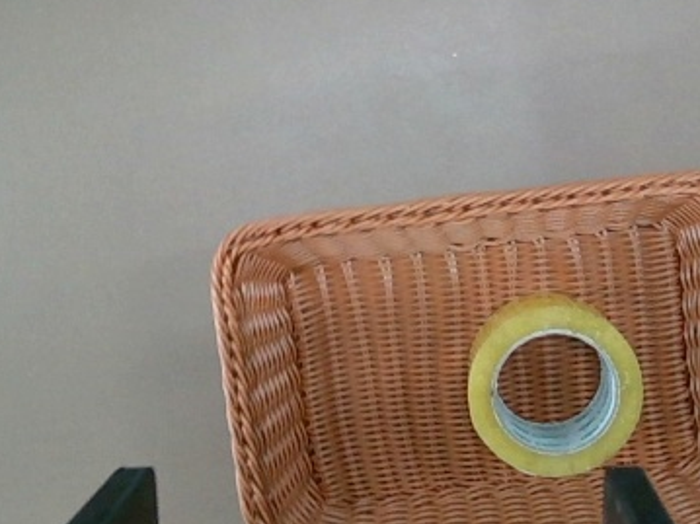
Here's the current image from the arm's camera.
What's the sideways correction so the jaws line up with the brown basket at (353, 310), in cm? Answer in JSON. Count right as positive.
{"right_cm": -4.5}
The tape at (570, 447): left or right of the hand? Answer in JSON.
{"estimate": "right"}
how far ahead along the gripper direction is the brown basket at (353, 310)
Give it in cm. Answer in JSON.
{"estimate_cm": 36.4}
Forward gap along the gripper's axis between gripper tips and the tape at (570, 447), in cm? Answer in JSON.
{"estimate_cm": 31.1}
